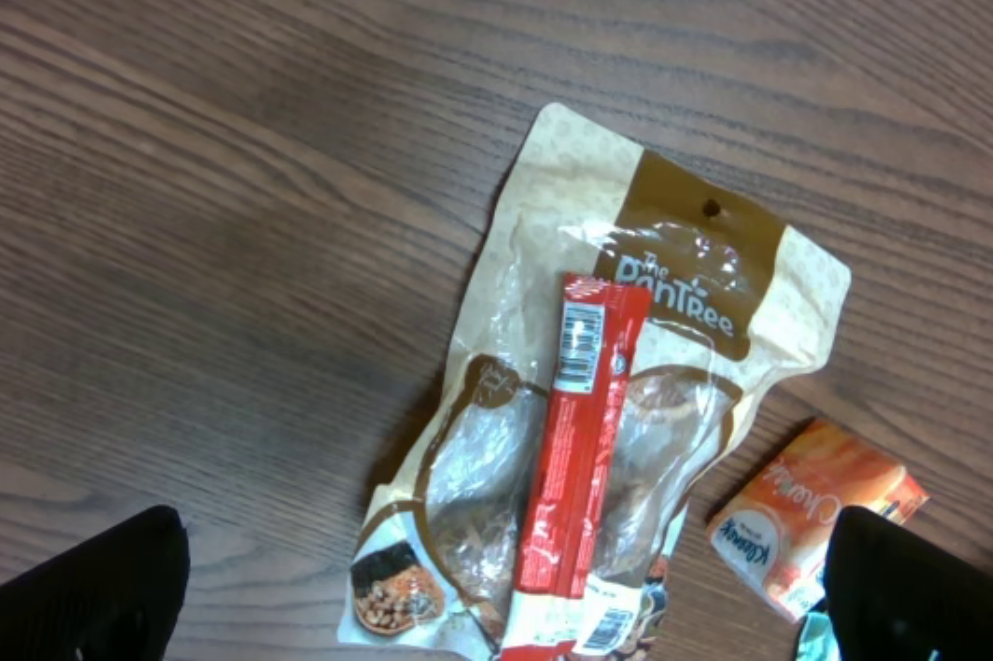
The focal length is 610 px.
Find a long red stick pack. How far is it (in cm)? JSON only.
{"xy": [573, 475], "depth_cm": 23.0}
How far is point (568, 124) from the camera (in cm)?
23.6
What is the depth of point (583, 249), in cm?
22.8
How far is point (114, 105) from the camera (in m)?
0.215
